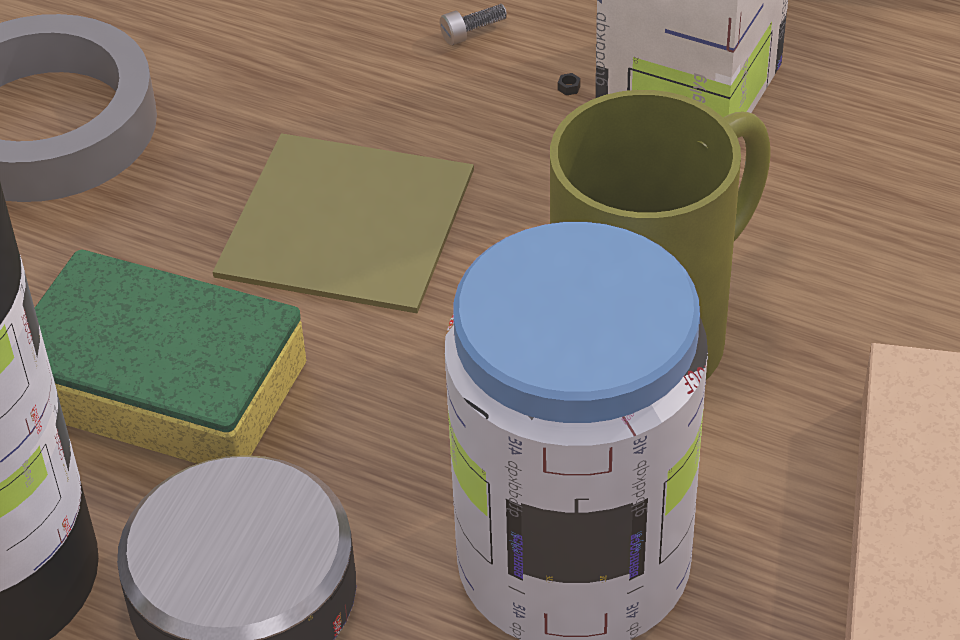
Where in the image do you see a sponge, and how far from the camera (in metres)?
(167, 357), 0.814 metres

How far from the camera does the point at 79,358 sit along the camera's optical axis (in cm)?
81.5

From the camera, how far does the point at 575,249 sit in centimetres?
69.4

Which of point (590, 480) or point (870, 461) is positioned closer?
point (590, 480)

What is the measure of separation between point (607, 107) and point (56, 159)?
258mm

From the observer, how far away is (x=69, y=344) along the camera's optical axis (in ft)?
2.69

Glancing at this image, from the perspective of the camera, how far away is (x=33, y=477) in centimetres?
70.9

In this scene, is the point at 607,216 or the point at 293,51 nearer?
the point at 607,216

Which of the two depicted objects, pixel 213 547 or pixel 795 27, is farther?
pixel 795 27

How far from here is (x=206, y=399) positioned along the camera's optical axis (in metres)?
0.80

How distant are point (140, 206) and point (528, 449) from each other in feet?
1.04

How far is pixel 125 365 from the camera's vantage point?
81.1 cm

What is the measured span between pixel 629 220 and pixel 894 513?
0.471 ft

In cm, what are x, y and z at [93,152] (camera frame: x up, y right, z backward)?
(7.4, -17.1, -91.6)

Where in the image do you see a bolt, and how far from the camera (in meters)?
[467,23], 0.986 meters

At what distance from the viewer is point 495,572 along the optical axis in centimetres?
72.9

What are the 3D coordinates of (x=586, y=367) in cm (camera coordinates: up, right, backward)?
(-1.5, 3.4, -65.7)

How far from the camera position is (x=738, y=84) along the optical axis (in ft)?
3.00

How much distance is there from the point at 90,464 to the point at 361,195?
0.18 meters
